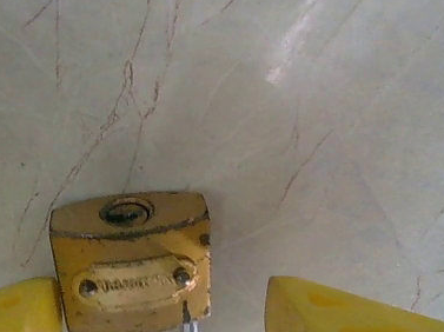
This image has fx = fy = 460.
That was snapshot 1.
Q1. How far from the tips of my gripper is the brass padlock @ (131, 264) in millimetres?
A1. 15 millimeters

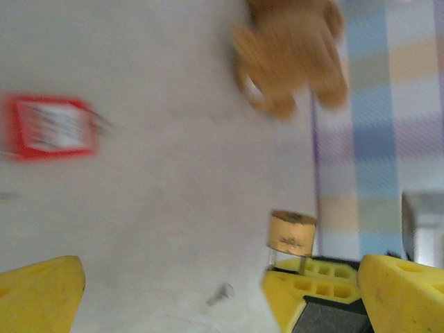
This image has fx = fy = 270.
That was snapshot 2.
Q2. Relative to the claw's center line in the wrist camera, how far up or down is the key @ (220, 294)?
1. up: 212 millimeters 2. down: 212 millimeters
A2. 2. down: 212 millimeters

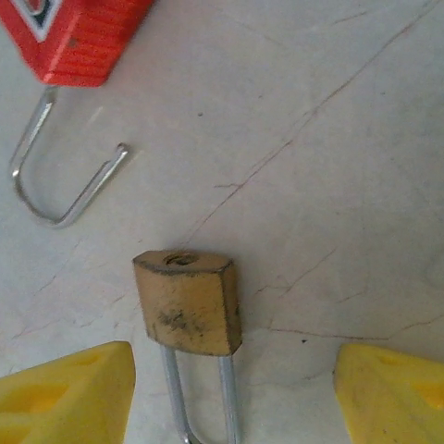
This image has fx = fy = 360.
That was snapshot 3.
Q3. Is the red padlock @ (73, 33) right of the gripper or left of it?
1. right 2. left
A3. 2. left

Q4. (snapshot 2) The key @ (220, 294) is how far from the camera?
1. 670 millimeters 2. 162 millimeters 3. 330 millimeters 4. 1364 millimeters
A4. 3. 330 millimeters

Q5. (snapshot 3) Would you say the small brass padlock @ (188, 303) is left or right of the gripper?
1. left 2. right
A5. 1. left

